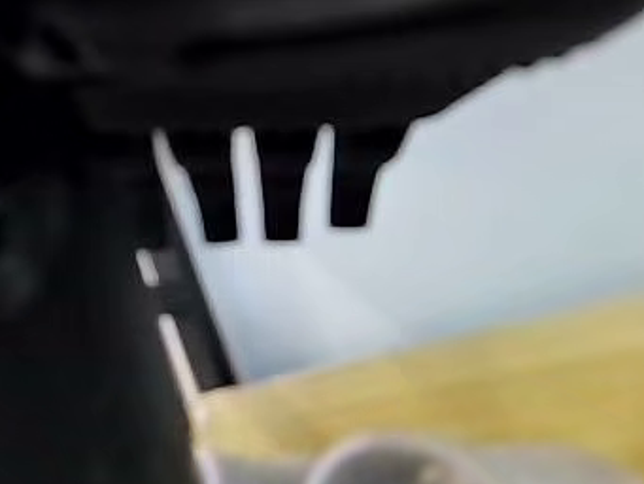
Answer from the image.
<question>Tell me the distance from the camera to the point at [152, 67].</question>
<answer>5.5 cm</answer>
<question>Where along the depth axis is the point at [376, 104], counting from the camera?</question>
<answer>6.5 cm</answer>
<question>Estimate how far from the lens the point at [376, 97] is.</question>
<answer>6.3 cm</answer>
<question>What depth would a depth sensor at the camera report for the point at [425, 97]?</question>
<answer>6.4 cm</answer>
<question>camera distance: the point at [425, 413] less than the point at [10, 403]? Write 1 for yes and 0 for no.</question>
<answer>0</answer>
